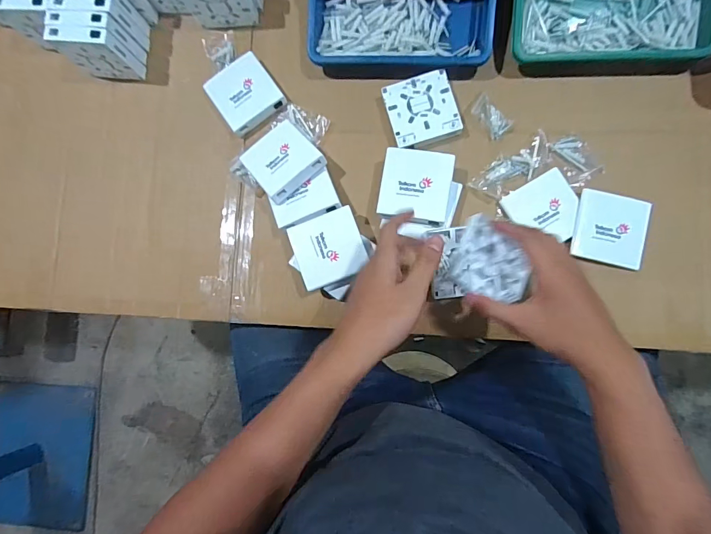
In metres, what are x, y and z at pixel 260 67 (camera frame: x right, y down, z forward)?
(-0.132, -0.276, 0.554)

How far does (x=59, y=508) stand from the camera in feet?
4.14

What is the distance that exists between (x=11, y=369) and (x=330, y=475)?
149.1cm

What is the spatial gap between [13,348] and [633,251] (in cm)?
170.9

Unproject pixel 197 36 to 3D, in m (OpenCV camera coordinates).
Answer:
(-0.233, -0.340, 0.590)

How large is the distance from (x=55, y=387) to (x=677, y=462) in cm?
163.4

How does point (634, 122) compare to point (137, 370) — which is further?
point (137, 370)

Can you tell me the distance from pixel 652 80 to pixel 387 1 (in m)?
0.36

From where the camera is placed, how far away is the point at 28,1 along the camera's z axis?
53.4cm

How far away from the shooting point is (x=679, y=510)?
33.6 centimetres

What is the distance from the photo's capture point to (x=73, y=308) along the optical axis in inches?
22.32

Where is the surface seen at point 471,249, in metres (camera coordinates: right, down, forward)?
(0.128, -0.019, 0.442)

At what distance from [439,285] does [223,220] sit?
31.2 cm

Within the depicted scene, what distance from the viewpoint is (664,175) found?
50.6cm

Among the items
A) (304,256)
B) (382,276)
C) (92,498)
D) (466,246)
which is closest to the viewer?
(382,276)

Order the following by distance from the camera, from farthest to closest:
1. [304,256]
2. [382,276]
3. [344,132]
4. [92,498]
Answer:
[92,498] > [344,132] > [304,256] > [382,276]

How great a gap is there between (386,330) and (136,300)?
0.39m

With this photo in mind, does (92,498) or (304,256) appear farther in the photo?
(92,498)

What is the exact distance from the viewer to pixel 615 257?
0.49 metres

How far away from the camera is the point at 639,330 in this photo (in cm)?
49.0

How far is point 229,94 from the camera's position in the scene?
0.55m

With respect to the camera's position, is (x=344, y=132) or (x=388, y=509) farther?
(x=344, y=132)

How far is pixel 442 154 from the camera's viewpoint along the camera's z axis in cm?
49.2
